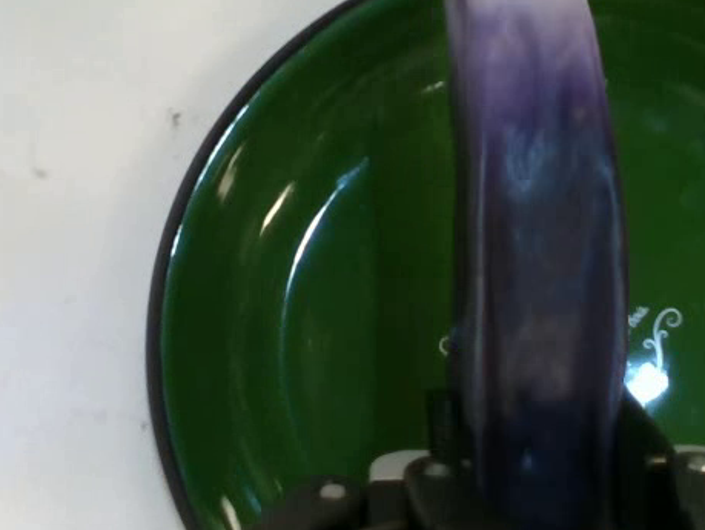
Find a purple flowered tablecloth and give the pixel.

not in the image

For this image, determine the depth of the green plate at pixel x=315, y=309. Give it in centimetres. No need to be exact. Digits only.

28

